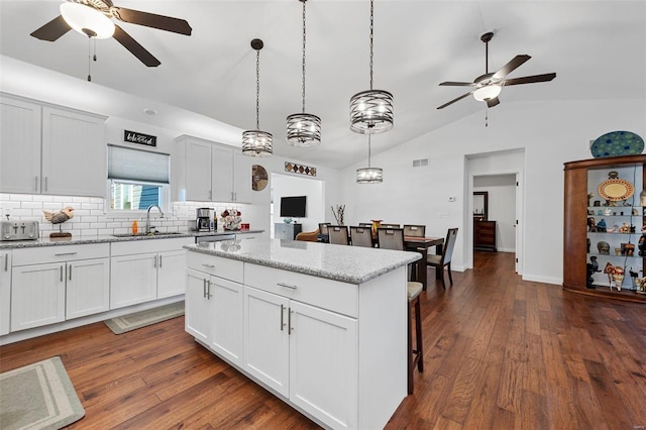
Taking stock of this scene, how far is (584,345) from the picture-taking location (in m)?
2.53

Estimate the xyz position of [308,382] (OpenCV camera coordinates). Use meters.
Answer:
(-0.08, 0.94, 1.54)

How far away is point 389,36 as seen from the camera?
10.0ft

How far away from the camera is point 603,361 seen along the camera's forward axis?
2254 mm

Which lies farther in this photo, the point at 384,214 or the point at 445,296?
the point at 384,214

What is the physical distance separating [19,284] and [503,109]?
7.35 metres

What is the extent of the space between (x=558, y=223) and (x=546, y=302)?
183cm

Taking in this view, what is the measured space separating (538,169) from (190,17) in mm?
5785

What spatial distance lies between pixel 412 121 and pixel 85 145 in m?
5.27

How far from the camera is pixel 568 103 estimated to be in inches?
185

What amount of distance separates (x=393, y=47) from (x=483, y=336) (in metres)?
3.32

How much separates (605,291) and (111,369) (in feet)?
20.0

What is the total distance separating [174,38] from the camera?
103 inches

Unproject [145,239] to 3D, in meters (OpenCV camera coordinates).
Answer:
(-2.12, 0.30, 3.27)

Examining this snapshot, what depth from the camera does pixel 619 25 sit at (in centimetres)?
277

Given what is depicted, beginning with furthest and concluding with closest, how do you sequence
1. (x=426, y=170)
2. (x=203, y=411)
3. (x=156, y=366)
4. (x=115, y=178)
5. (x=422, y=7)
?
(x=426, y=170) > (x=115, y=178) > (x=422, y=7) > (x=156, y=366) > (x=203, y=411)

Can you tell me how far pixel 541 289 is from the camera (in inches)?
175

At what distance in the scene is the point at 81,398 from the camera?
1794mm

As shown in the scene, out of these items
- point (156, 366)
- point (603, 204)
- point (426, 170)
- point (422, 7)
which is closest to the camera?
point (156, 366)

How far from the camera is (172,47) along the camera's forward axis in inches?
107

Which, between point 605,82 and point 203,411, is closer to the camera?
point 203,411

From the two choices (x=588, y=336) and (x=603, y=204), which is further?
(x=603, y=204)

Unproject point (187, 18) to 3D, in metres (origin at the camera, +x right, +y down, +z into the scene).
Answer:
(-1.21, -1.75, 2.44)
